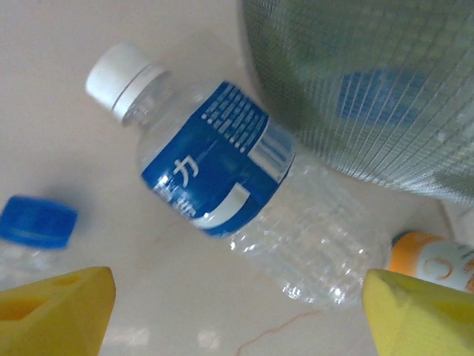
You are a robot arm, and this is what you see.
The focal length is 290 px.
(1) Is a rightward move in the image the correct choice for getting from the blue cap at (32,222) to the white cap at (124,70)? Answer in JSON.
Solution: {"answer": "yes"}
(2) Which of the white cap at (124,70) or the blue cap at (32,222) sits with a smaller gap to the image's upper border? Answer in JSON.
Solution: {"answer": "the white cap"}
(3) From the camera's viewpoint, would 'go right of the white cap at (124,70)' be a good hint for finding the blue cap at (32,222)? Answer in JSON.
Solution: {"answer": "no"}
